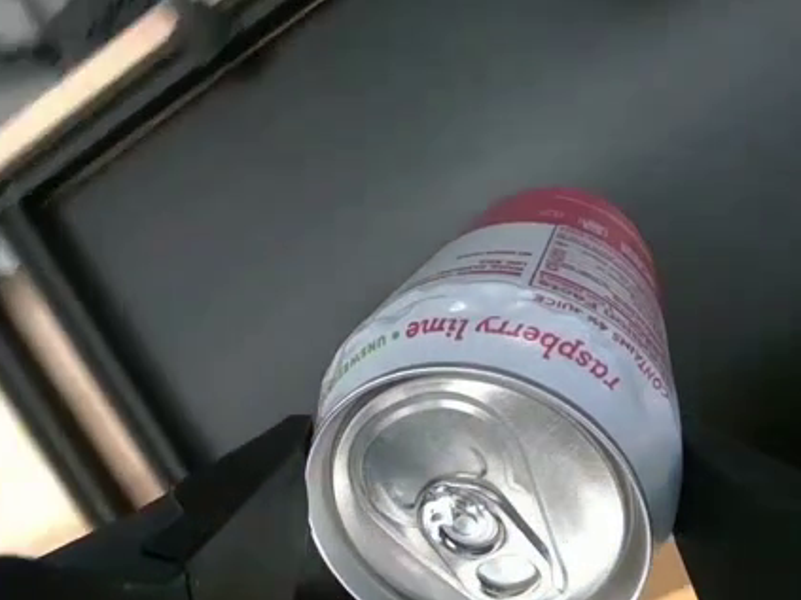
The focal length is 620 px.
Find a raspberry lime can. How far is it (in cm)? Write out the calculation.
Location: (506, 424)
Edge pixels: (310, 444), (678, 414)
Apparent span = sqrt((678 - 310)**2 + (444 - 414)**2) = 369 px
Physical span ~ 5.8 cm
Distance = focal length * physical span / apparent span = 620 * 5.8 / 369 = 9.7 cm
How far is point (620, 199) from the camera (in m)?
0.312
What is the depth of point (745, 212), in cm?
30.5
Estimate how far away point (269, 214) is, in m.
0.335
